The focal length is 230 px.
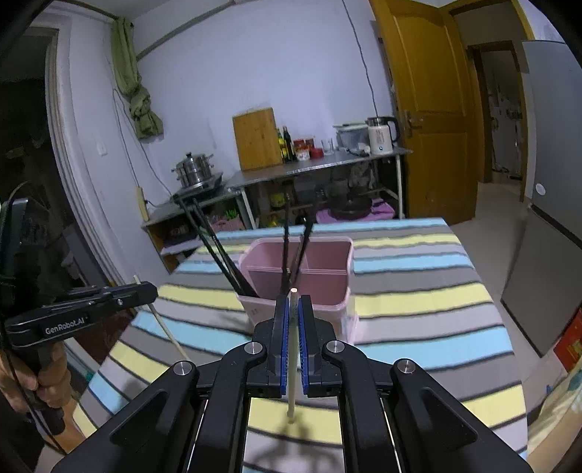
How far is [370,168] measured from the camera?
1.57m

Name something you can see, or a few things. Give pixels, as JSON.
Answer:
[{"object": "pale chopstick", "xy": [292, 367]}]

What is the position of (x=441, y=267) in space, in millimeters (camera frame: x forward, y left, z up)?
(366, -289, -56)

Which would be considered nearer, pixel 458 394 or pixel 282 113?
pixel 458 394

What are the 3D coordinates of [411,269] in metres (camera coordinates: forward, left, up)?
(0.390, -0.229, -0.061)

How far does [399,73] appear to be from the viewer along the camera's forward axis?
3.604 feet

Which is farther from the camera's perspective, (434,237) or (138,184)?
(138,184)

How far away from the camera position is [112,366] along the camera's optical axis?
309 millimetres

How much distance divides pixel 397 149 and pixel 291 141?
74.9 cm

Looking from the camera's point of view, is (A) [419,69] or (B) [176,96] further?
(B) [176,96]

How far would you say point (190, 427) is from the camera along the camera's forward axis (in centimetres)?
4.7

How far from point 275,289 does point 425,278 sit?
26.9 centimetres

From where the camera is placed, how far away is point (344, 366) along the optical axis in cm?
6.6

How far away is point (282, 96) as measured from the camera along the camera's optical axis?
1.46 m

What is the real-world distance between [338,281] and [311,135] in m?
1.56

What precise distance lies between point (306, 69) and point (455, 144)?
1259 millimetres

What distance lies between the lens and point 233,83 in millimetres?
1387

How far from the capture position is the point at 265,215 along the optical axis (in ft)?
5.57
